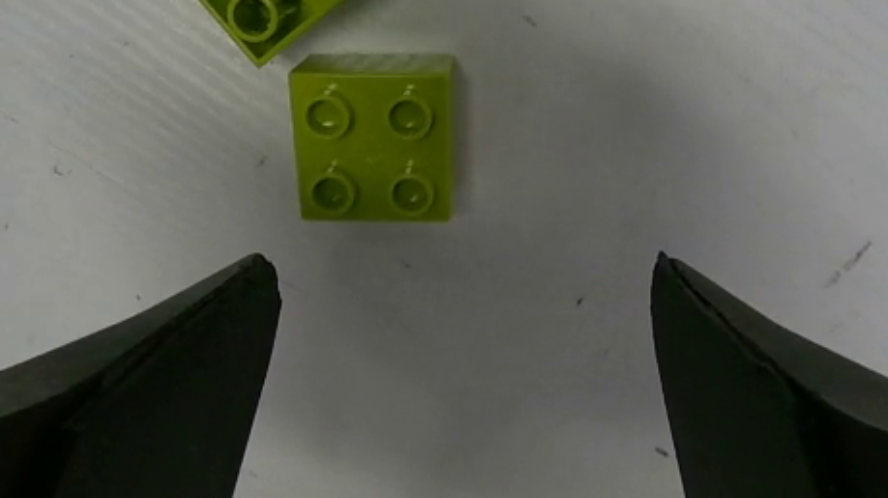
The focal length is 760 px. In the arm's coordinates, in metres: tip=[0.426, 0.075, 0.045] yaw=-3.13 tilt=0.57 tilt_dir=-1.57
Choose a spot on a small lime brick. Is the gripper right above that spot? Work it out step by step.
Small lime brick: at (371, 114)
Going straight down, the gripper lands at: (467, 217)
Error right in the picture ≈ -0.018 m
Error up in the picture ≈ 0.029 m
Picture right, in the arm's axes = (cos(yaw), sin(yaw)) = (cos(-3.13), sin(-3.13)) = (-1.000, -0.012)
Picture up, in the arm's axes = (-sin(yaw), cos(yaw)) = (0.012, -1.000)
Move = error right * picture right + error up * picture up = -0.018 * (-1.000, -0.012) + 0.029 * (0.012, -1.000) = (0.018, -0.029) m
New position = tip + move = (0.426, 0.075) + (0.018, -0.029) = (0.444, 0.046) m
Distance to move = sqrt(0.018^2 + (-0.029)^2) = 0.034 m
Lined up (within 0.02 m)? 0.034 >= 0.02, so no
